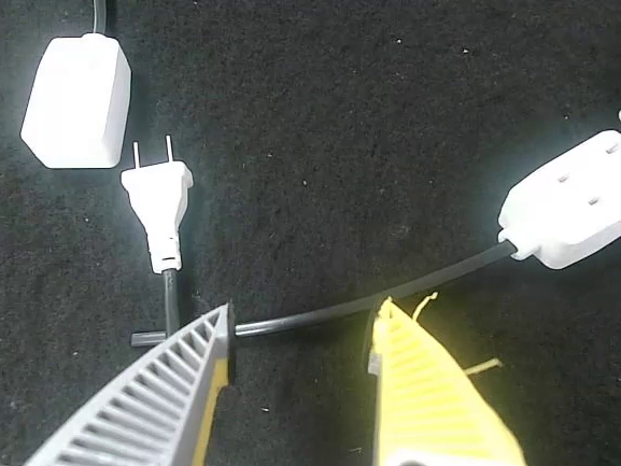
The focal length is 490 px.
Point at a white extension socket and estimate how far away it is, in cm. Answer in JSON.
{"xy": [73, 126], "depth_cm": 18.5}
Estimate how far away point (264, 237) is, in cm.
18.6
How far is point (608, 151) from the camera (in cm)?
16.7
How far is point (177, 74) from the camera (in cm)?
21.8
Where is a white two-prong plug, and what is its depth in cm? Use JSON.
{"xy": [157, 187], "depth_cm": 18.0}
